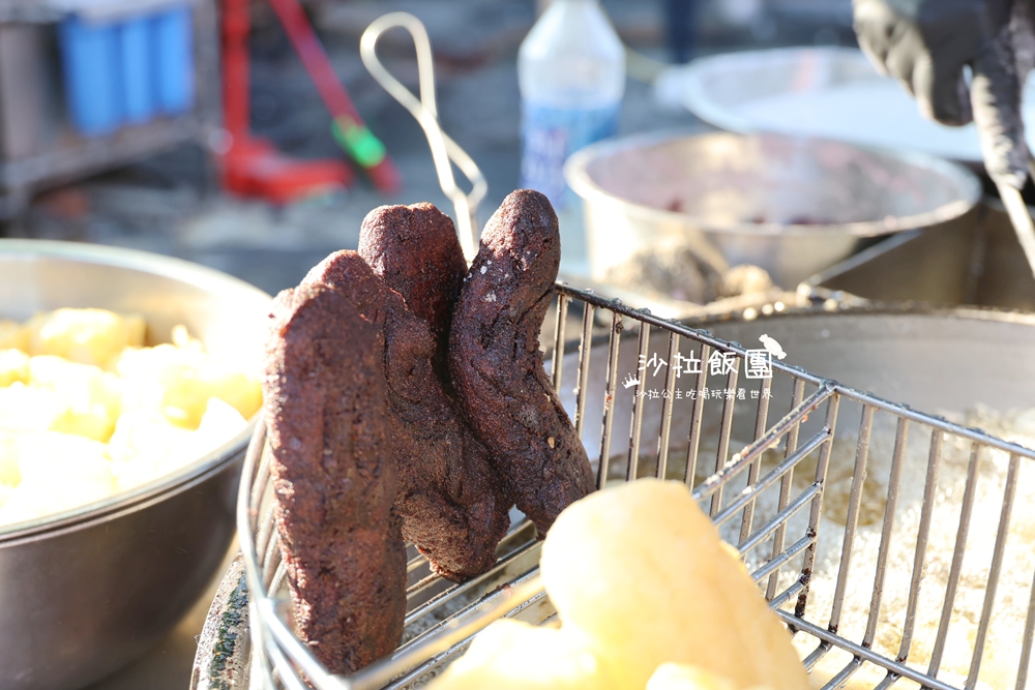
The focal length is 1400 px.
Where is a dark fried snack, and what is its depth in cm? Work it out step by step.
Position in the image: (334, 477)
Opposite edges: (313, 288), (356, 669)
Span in the image = sqrt((356 - 313)**2 + (669 - 288)**2) = 383 px
True span ~ 17.6 cm
Distance = focal length * true span / span in the image = 1400 * 17.6 / 383 = 64.3 cm
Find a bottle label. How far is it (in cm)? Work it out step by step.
Position in the image: (558, 144)
Opposite edges: (523, 186), (615, 103)
Span in the image = sqrt((615 - 523)**2 + (186 - 103)**2) = 124 px
True span ~ 12.1 cm
Distance = focal length * true span / span in the image = 1400 * 12.1 / 124 = 136.6 cm
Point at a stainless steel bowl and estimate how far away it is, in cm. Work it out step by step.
Position in the image: (758, 198)
Opposite edges: (584, 201), (978, 198)
Span in the image = sqrt((978 - 584)**2 + (201 - 198)**2) = 394 px
True span ~ 34.4 cm
Distance = focal length * true span / span in the image = 1400 * 34.4 / 394 = 122.2 cm
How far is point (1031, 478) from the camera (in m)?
0.851
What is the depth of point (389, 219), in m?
0.698
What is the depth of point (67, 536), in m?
0.697
